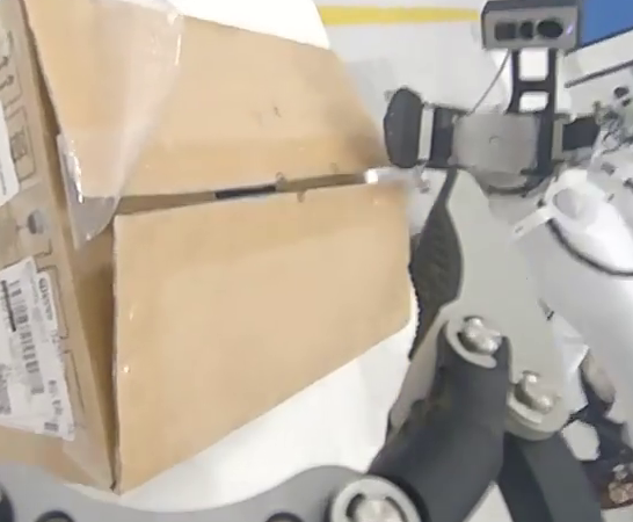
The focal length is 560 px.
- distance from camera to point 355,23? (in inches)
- Roughly 103.9 inches
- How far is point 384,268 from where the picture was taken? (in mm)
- Roughly 455 millimetres
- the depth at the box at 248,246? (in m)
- Roughly 0.307 metres
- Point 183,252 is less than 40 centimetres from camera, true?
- Yes
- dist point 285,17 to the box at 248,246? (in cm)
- Roughly 55.9 centimetres
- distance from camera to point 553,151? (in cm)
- Roughly 39.6 centimetres
